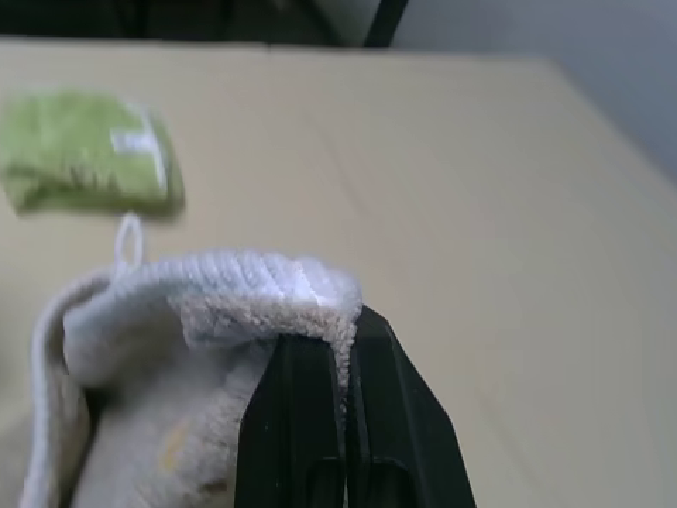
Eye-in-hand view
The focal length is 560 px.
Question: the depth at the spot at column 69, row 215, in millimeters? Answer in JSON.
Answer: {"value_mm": 477}

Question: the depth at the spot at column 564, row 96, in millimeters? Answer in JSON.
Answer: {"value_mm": 1008}

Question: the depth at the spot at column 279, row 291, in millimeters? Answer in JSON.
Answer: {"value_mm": 109}

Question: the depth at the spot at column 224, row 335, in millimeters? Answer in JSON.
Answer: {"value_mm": 112}

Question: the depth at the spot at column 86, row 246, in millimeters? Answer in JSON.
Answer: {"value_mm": 464}

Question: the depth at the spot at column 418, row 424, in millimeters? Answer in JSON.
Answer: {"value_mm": 90}

